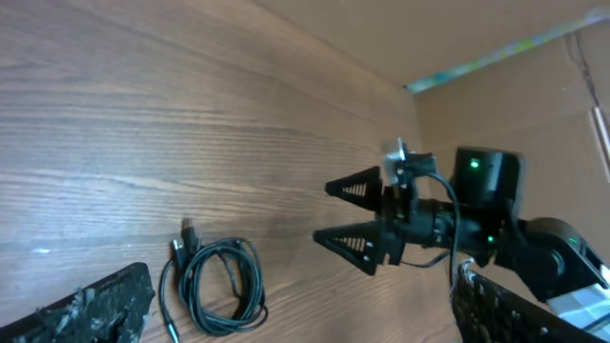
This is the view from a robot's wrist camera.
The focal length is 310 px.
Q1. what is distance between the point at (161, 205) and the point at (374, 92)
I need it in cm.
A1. Approximately 67.6 centimetres.

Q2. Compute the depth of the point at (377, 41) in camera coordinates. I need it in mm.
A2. Approximately 793 millimetres.

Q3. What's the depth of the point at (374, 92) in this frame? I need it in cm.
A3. Approximately 88.9 centimetres.

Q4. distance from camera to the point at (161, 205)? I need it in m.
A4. Approximately 0.402 metres.

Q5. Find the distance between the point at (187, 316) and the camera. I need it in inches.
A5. Approximately 15.5 inches.

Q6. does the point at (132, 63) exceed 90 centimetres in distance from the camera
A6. No.

